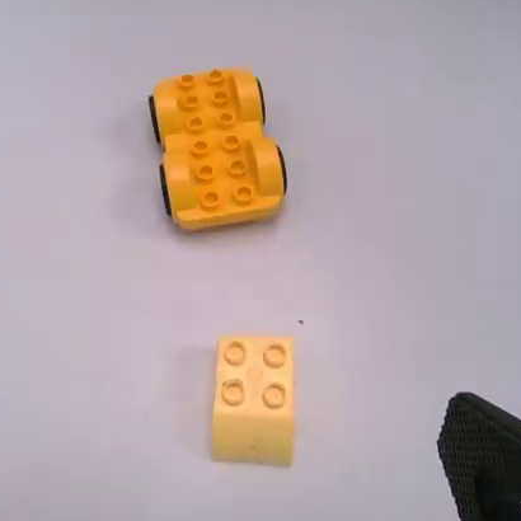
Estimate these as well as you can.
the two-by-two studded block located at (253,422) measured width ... 3.2 cm
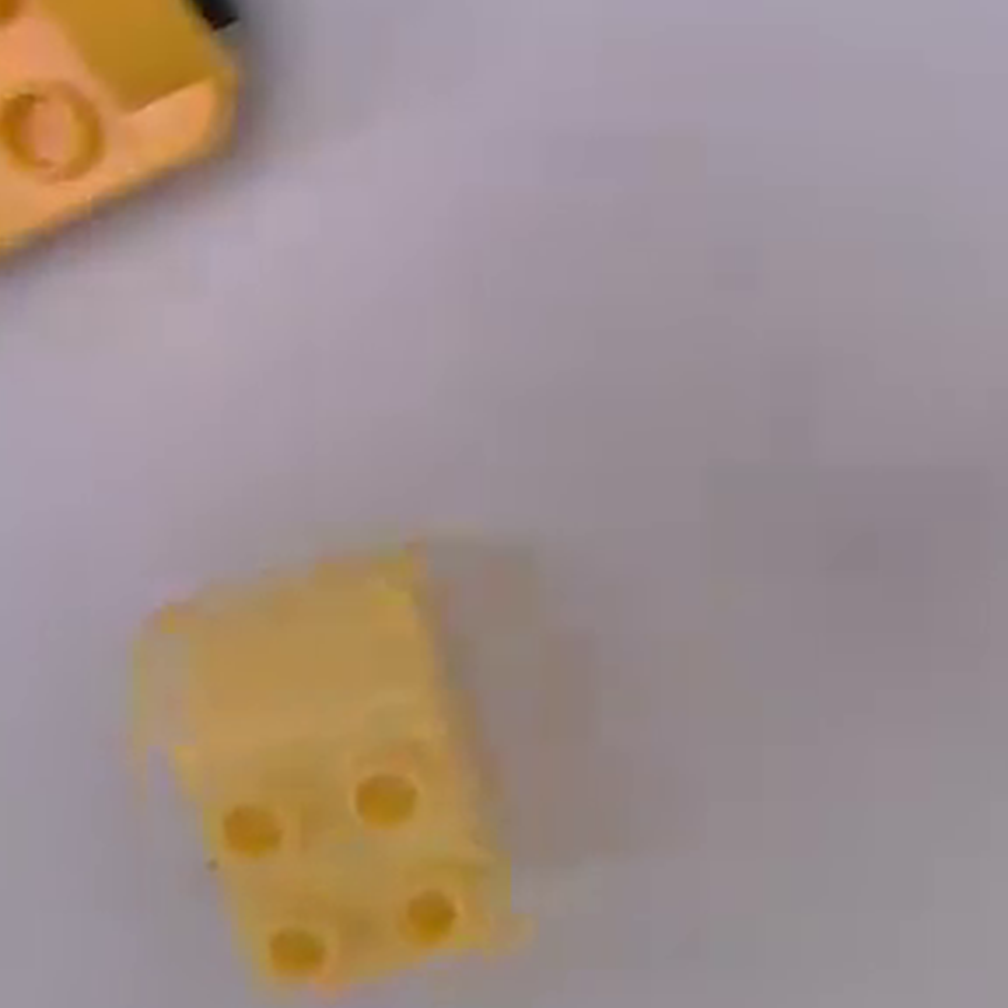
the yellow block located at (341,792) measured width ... 3.3 cm
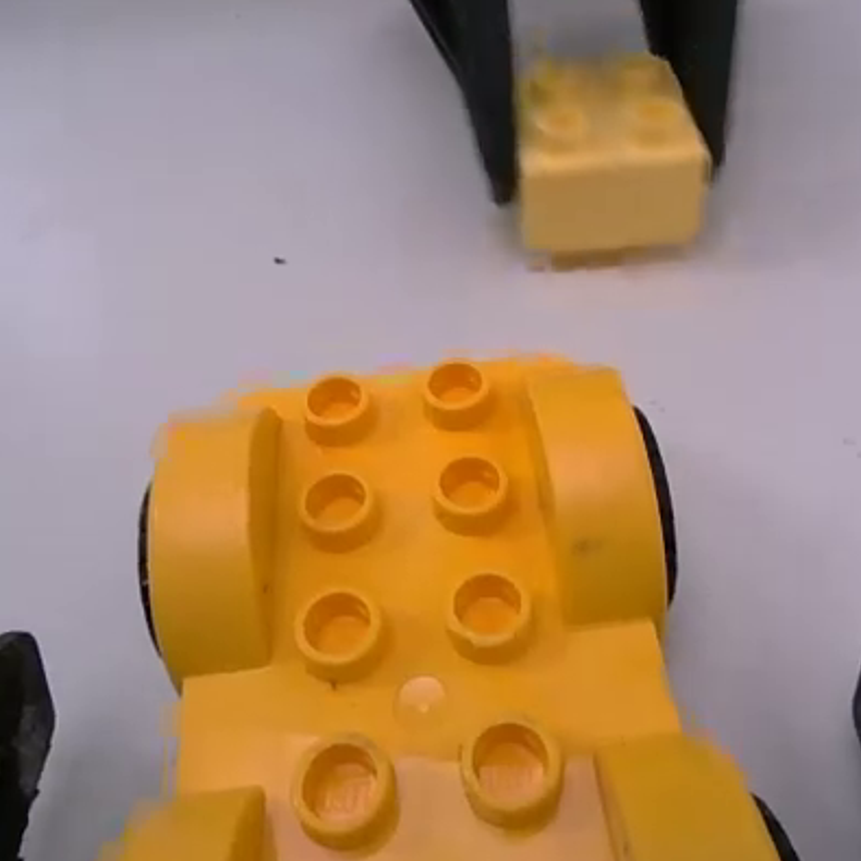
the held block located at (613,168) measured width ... 3.3 cm
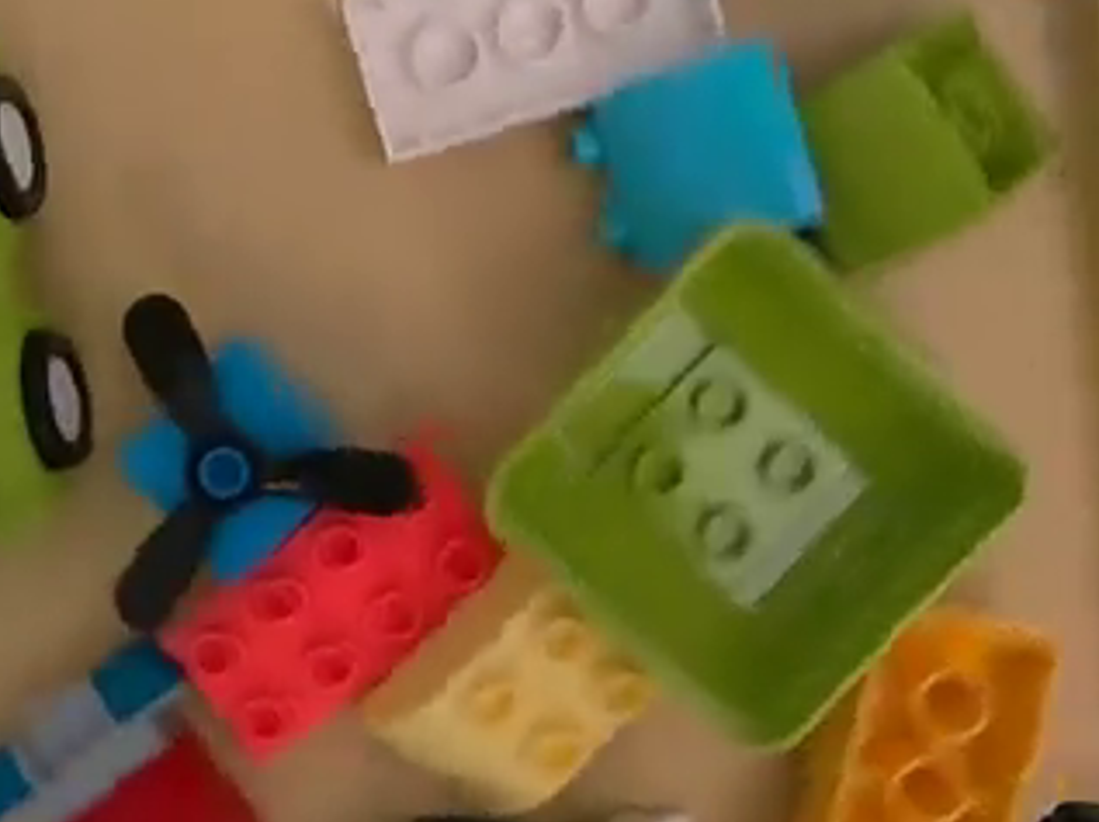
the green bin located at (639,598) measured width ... 6.6 cm
